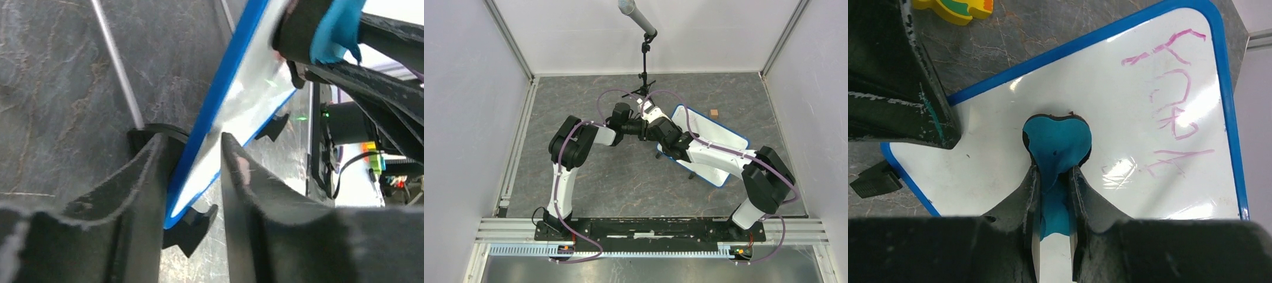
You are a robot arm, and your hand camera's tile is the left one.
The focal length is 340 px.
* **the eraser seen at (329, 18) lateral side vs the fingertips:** right
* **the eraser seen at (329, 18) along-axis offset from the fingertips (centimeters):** 2
